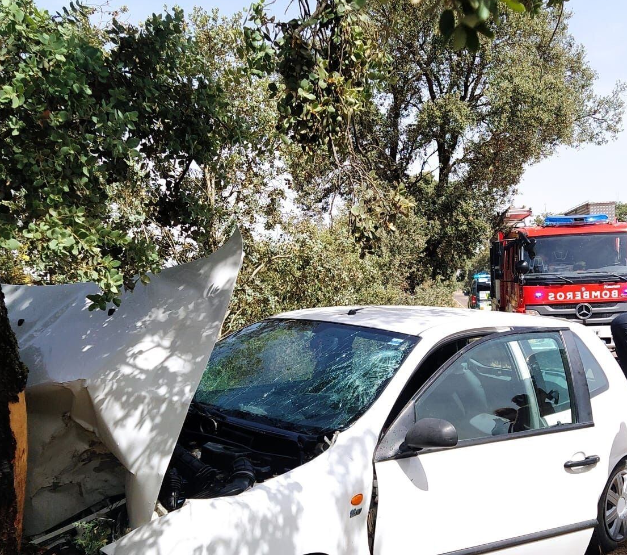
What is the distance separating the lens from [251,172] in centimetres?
864

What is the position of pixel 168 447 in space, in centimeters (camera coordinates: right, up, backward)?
(-70, -82, -335)

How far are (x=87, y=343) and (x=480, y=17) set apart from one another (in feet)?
9.18

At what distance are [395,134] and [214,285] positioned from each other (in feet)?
55.2

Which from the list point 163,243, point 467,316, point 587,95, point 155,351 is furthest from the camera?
point 587,95

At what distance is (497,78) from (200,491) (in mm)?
17210

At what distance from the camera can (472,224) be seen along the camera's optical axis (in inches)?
779

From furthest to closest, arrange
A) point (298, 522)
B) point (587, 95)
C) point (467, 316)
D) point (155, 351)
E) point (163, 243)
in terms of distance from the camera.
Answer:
point (587, 95)
point (163, 243)
point (467, 316)
point (155, 351)
point (298, 522)

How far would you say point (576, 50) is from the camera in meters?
20.6

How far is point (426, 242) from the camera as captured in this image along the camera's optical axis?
65.8 ft

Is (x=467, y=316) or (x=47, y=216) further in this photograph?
(x=467, y=316)

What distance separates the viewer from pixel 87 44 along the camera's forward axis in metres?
3.42

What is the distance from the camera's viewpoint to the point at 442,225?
788 inches

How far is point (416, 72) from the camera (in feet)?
63.7

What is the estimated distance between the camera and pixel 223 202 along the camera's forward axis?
8358 mm

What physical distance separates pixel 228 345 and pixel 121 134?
1.76m

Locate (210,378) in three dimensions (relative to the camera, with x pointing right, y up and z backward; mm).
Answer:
(-657, -642, -4453)

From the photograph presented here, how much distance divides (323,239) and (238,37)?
260cm

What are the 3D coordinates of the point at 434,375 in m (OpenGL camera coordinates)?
(0.65, -0.52, -3.79)

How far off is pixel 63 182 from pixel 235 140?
1464mm

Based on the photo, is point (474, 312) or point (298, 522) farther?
point (474, 312)

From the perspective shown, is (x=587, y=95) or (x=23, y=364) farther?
(x=587, y=95)

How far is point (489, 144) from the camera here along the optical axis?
19542mm
